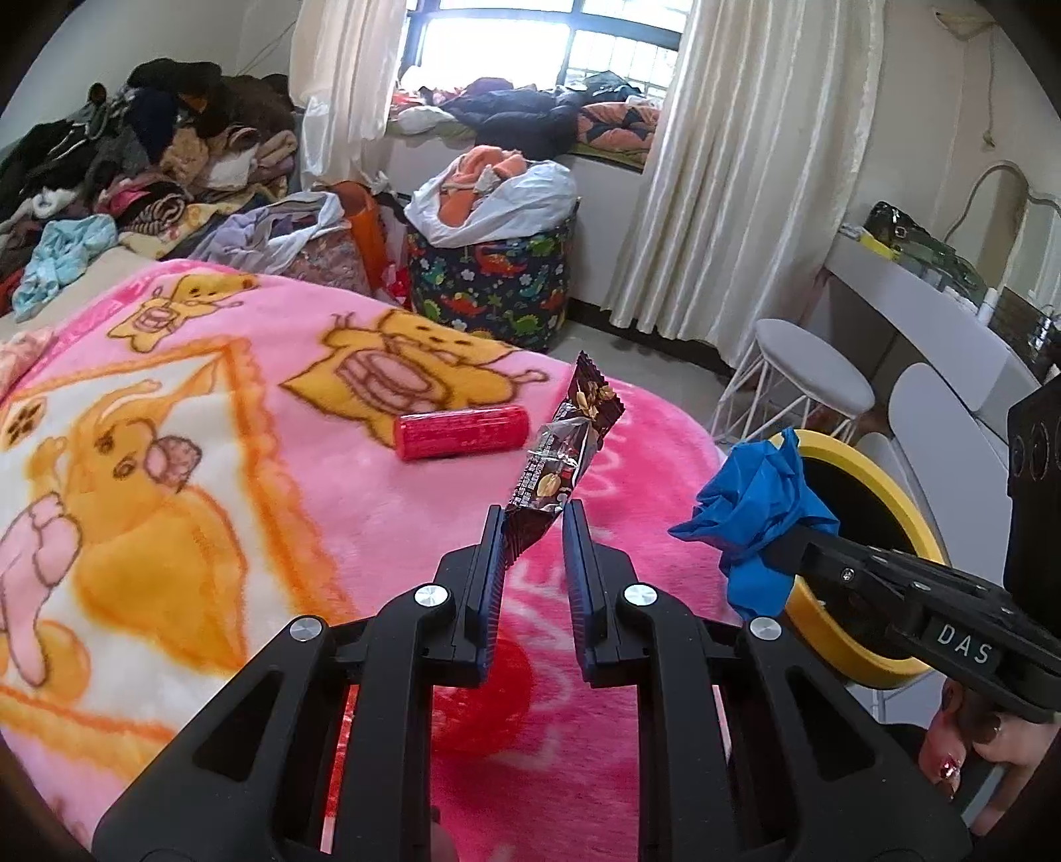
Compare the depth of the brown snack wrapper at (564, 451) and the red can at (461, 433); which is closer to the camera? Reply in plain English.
Looking at the brown snack wrapper at (564, 451) and the red can at (461, 433), what sits nearer the lens is the brown snack wrapper.

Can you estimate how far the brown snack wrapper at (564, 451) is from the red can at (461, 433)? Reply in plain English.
The 3D distance between the red can at (461, 433) and the brown snack wrapper at (564, 451) comes to 0.143 meters.

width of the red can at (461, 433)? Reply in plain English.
The real width of the red can at (461, 433) is roughly 0.031 meters.

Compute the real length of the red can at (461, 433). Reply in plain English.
Measured along its longest side, the red can at (461, 433) is about 0.093 meters.

